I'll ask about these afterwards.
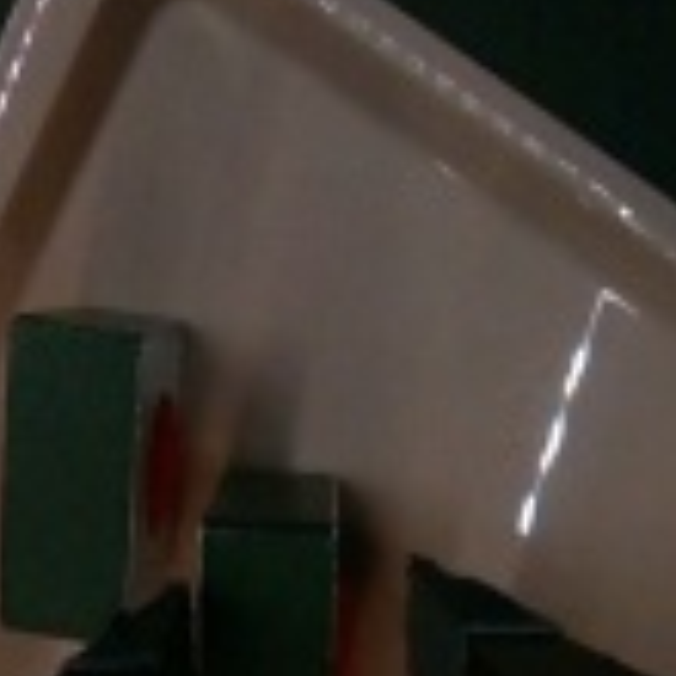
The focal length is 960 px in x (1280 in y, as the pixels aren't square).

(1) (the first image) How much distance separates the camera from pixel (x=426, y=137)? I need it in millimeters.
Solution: Relative to the camera, pixel (x=426, y=137) sits at a depth of 192 millimetres.
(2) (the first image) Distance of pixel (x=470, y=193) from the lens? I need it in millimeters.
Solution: The camera sees pixel (x=470, y=193) at a depth of 194 millimetres.
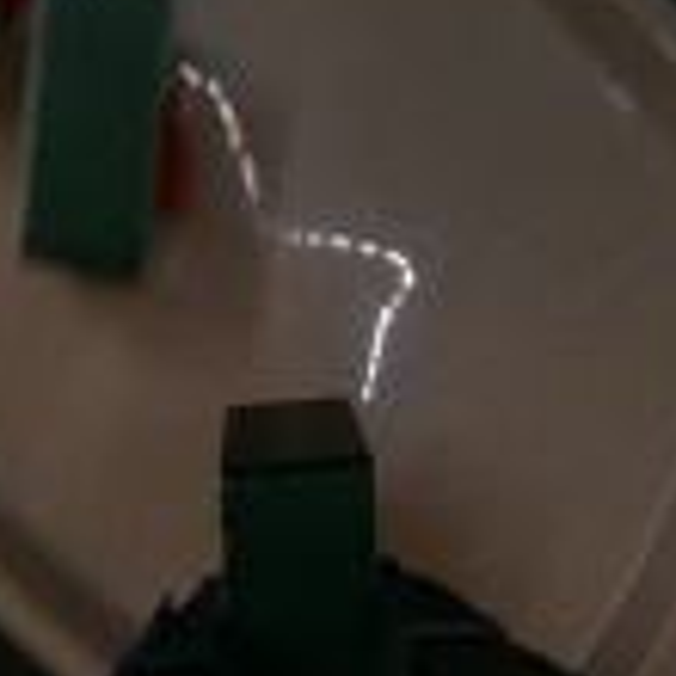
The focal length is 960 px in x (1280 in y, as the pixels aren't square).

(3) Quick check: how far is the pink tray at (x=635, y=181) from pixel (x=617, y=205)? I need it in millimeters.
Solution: The distance of the pink tray at (x=635, y=181) from pixel (x=617, y=205) is about 5 millimetres.
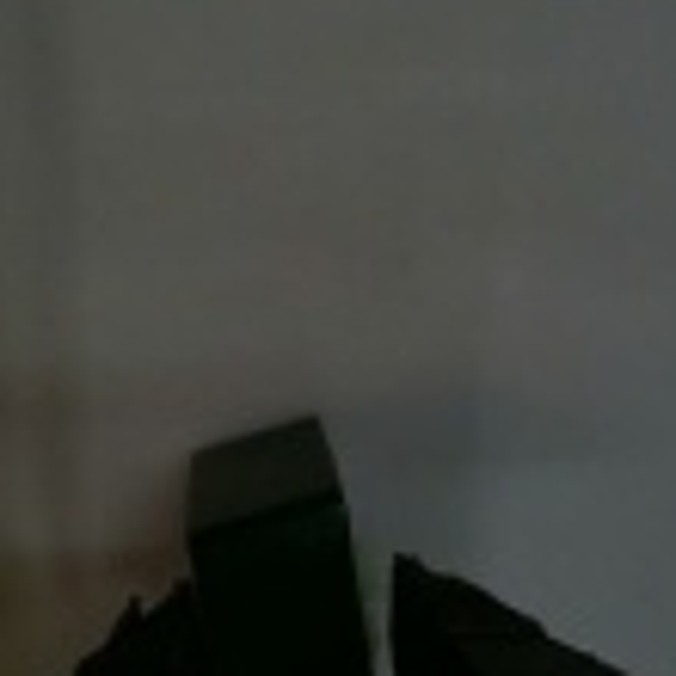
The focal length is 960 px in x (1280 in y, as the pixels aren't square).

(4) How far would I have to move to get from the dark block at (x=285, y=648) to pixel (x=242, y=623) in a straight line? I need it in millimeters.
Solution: The distance separating the dark block at (x=285, y=648) and pixel (x=242, y=623) is roughly 6 millimetres.
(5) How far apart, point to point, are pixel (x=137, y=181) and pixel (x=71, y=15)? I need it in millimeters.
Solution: Straight-line distance, pixel (x=137, y=181) to pixel (x=71, y=15): 21 millimetres.
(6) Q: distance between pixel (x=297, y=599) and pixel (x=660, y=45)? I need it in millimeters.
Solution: In the real scene, pixel (x=297, y=599) and pixel (x=660, y=45) are separated by 86 millimetres, point to point.
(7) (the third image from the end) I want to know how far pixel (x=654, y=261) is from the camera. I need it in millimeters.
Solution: Pixel (x=654, y=261) is at a depth of 186 millimetres.
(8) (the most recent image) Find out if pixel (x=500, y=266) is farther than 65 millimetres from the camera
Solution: Yes.
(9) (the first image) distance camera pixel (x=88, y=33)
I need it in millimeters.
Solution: Relative to the camera, pixel (x=88, y=33) sits at a depth of 185 millimetres.
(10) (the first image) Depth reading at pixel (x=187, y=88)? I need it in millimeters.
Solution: The distance between the lens and pixel (x=187, y=88) is 193 millimetres.
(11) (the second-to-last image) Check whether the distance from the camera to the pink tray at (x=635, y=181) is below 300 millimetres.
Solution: Yes.
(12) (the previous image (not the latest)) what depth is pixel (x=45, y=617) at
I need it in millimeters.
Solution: In camera coordinates, pixel (x=45, y=617) has a depth of 194 millimetres.
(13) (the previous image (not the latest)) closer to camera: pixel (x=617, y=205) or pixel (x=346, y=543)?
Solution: In the depth comparison of pixel (x=617, y=205) and pixel (x=346, y=543), the closer one is pixel (x=346, y=543).
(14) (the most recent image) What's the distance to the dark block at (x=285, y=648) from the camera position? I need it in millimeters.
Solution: The camera depth at the dark block at (x=285, y=648) is 120 millimetres.
